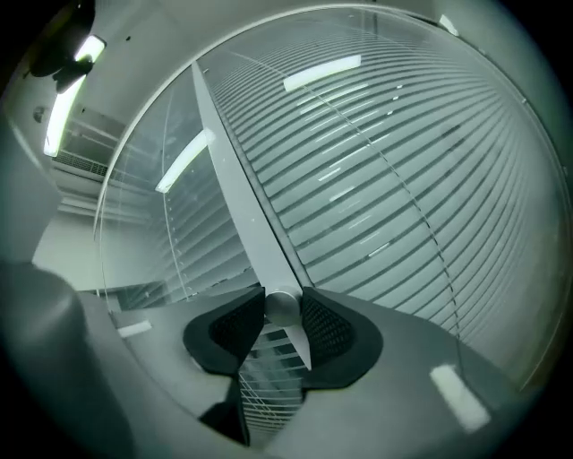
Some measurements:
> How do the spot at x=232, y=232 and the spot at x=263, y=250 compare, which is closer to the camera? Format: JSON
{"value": "spot at x=263, y=250"}
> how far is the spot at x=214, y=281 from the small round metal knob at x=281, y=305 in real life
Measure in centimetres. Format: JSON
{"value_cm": 11.3}
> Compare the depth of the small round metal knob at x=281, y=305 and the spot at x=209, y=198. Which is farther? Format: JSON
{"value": "spot at x=209, y=198"}
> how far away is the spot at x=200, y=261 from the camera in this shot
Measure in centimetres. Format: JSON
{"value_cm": 17.7}
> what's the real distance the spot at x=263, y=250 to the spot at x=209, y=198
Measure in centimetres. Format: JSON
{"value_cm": 13.0}
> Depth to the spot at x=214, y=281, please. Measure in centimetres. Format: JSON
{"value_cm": 16.7}
